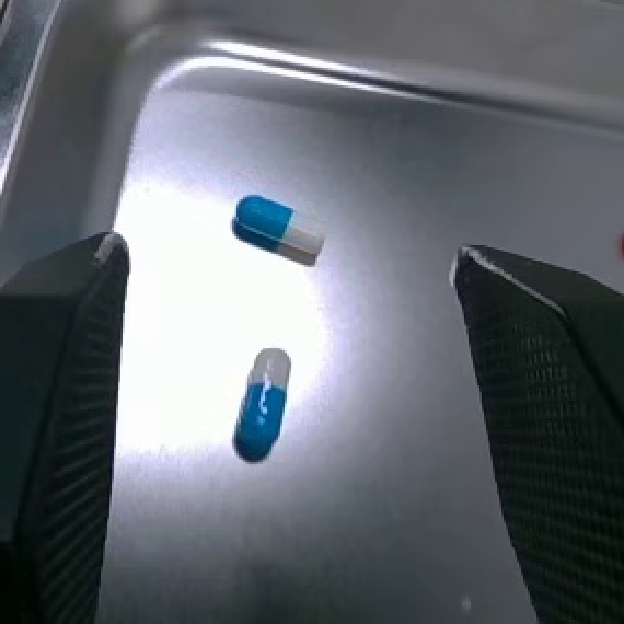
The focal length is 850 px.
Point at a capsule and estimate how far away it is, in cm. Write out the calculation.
Location: (263, 401)
Opposite edges: (250, 461), (278, 348)
Size in the image = sqrt((278 - 250)^2 + (461 - 348)^2) = 116 px
Real size: about 2.2 cm
Distance = focal length * real size / size in the image = 850 * 2.2 / 116 = 16.1 cm
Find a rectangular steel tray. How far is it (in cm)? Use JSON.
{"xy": [438, 95], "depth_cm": 20.7}
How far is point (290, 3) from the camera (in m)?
0.199
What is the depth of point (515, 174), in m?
0.201
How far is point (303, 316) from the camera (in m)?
0.175
